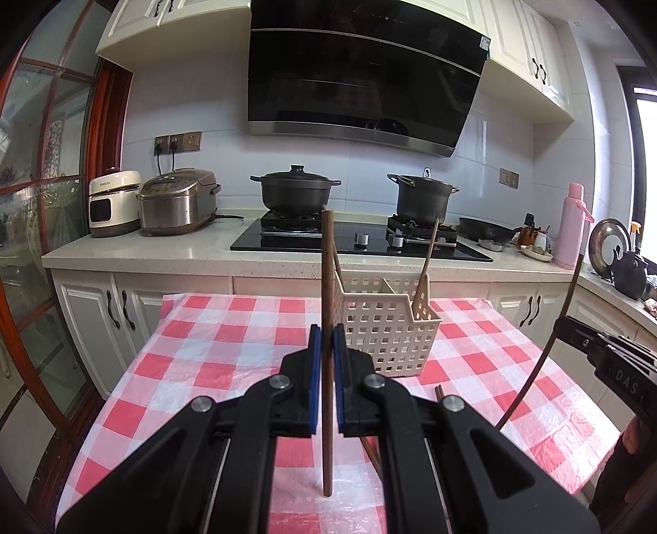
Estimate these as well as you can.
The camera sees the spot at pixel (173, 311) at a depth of 48.7 centimetres.
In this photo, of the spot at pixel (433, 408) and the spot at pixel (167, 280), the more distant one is the spot at pixel (167, 280).
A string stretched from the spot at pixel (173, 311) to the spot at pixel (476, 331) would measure 68.0 centimetres.
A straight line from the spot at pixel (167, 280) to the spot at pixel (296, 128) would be 73.7 centimetres long.
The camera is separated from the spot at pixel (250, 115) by 82.0 centimetres.
